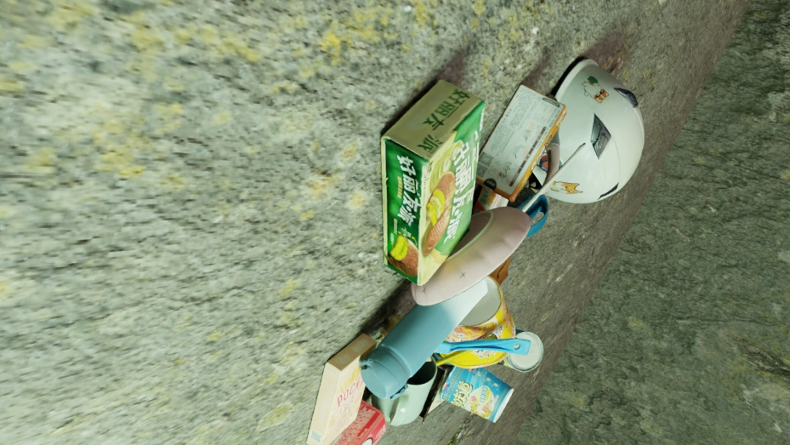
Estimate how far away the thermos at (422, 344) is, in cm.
106.0
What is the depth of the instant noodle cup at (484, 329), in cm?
127.0
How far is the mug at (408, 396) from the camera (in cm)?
118.2
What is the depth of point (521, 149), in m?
1.085
